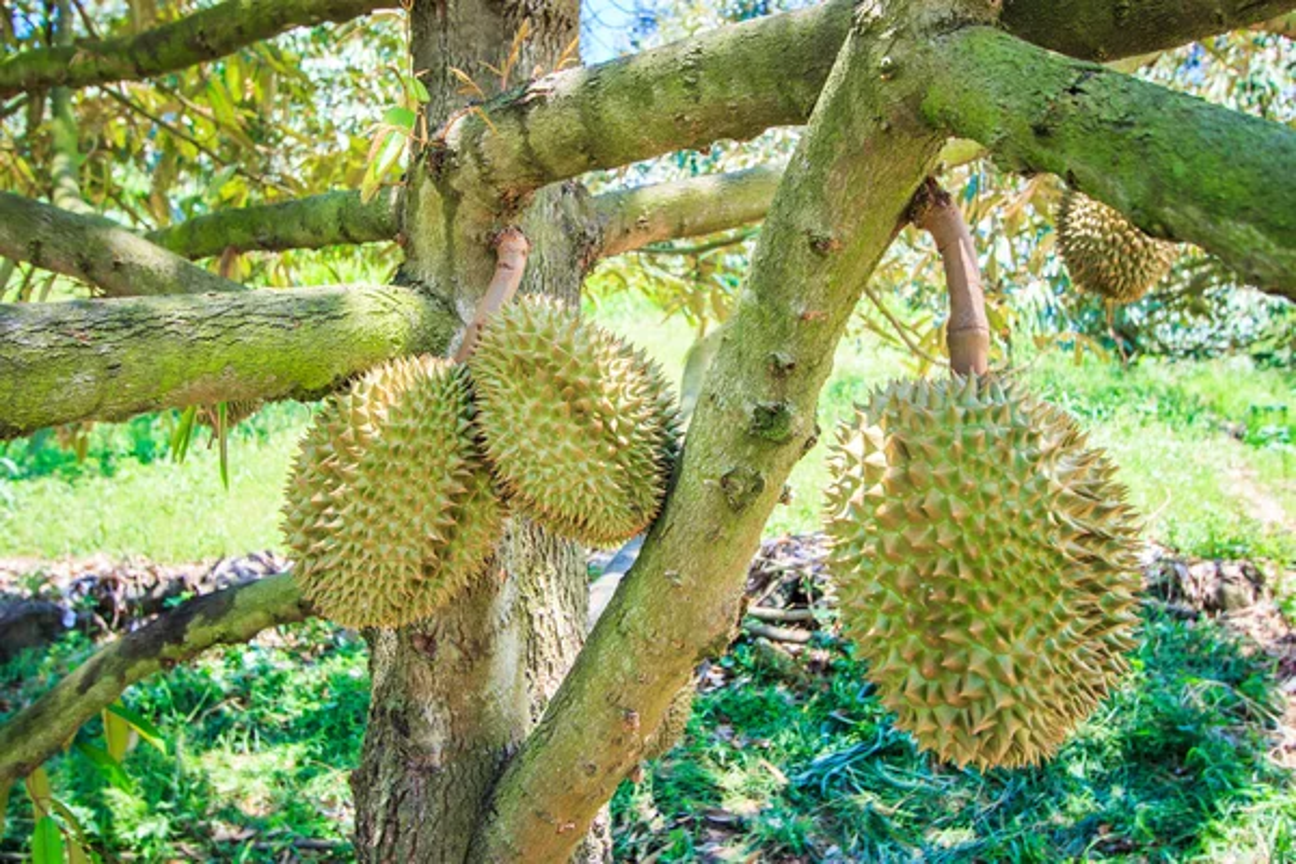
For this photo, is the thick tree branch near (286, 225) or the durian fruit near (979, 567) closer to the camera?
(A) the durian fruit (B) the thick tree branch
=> A
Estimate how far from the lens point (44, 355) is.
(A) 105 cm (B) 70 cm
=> A
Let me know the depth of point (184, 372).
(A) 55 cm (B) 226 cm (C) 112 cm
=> C
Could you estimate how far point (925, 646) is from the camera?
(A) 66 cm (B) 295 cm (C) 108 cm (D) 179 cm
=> C
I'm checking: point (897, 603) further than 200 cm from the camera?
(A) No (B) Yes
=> A
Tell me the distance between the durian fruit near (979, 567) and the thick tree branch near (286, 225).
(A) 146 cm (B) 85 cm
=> B
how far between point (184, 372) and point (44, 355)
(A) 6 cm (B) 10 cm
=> B
